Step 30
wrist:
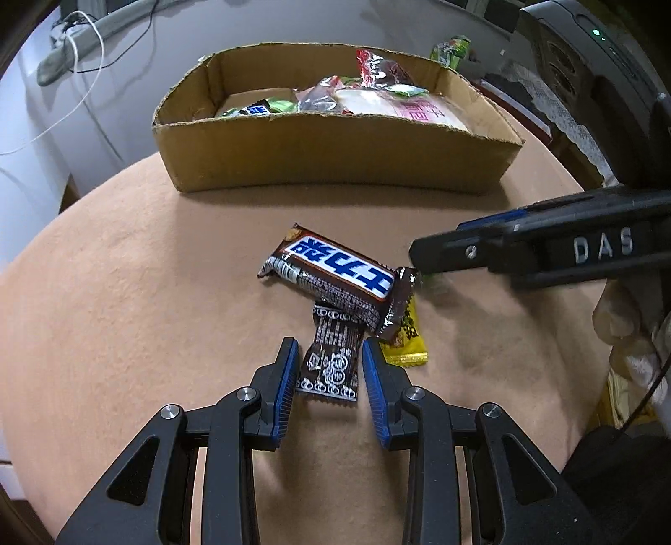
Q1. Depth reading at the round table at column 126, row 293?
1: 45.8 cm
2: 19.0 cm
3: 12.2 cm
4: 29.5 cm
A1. 3

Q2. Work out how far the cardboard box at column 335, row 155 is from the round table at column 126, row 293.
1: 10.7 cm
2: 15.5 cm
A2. 2

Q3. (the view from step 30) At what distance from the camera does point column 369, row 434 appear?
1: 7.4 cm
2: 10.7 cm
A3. 2

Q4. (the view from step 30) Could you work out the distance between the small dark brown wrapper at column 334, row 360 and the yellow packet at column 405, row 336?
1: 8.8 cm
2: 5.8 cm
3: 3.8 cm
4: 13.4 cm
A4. 3

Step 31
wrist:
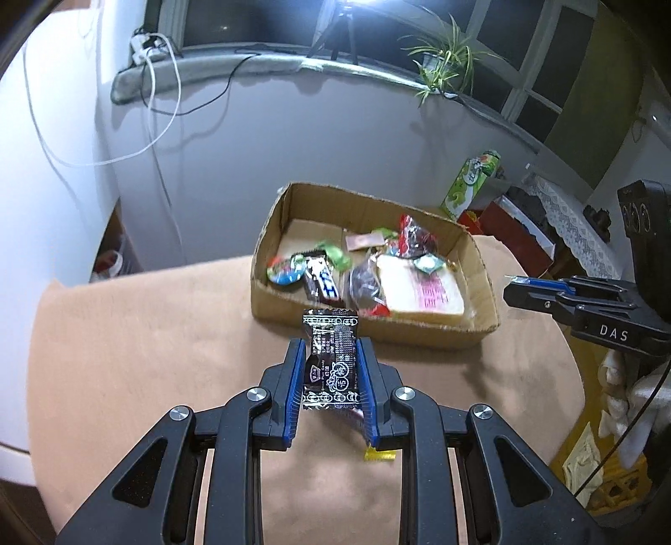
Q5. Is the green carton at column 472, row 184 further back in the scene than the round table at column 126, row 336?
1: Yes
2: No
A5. 1

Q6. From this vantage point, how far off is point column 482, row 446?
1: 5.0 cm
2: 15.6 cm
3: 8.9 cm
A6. 1

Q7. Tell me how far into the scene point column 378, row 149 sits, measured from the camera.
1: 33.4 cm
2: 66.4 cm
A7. 2

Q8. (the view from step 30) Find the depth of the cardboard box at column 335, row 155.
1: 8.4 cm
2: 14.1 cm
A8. 2

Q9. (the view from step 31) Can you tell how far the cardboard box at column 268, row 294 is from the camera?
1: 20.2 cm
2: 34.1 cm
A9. 1

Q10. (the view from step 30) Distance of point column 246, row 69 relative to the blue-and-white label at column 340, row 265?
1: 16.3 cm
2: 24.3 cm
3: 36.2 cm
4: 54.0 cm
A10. 2

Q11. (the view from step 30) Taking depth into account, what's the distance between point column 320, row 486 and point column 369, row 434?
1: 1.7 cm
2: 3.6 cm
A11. 2

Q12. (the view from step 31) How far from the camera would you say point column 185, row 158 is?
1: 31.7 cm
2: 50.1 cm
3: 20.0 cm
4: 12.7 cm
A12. 2

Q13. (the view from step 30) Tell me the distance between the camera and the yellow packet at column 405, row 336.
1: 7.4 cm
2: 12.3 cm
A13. 2

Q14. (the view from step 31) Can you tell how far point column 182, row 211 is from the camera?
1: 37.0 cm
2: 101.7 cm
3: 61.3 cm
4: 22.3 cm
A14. 3

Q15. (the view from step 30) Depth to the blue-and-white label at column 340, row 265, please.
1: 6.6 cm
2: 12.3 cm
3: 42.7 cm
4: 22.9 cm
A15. 2

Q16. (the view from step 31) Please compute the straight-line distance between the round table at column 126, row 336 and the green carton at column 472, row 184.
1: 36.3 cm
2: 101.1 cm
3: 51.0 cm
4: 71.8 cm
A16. 2

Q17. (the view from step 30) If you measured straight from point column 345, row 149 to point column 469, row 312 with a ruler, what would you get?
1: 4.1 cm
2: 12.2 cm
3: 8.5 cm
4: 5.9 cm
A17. 2

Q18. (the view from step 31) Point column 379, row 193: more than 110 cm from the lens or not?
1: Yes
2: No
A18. 2

